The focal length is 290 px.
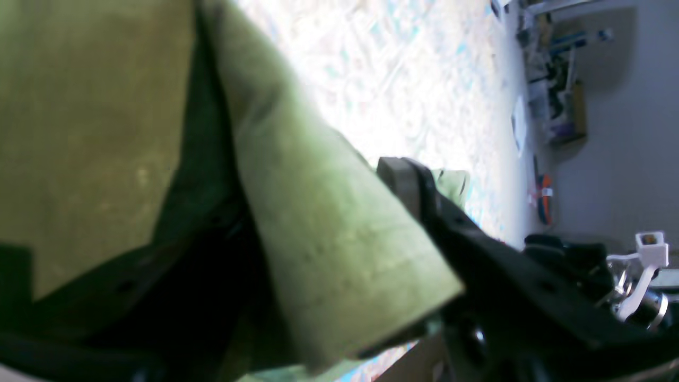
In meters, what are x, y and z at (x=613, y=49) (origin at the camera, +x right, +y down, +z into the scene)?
(1.312, -0.705, 1.382)

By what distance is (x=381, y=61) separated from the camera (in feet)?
1.069

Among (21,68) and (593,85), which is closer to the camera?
(21,68)

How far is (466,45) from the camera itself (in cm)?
57.2

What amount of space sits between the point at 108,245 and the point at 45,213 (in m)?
0.026

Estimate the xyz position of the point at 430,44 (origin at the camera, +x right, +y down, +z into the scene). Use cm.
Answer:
(13.1, -22.8, 43.8)

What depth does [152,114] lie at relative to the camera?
0.445 feet

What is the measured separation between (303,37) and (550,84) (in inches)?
56.87

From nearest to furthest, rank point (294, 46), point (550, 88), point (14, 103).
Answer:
point (14, 103)
point (294, 46)
point (550, 88)

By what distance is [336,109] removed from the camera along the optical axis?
10.29 inches

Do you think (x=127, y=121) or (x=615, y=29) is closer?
(x=127, y=121)

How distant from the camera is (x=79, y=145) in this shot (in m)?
0.128

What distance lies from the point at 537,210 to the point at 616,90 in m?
0.827

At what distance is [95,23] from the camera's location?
13.4 centimetres

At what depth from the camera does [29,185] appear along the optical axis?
11.6 centimetres

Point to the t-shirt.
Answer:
(328, 249)

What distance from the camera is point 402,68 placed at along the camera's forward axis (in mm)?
363

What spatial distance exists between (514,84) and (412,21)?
73.7cm
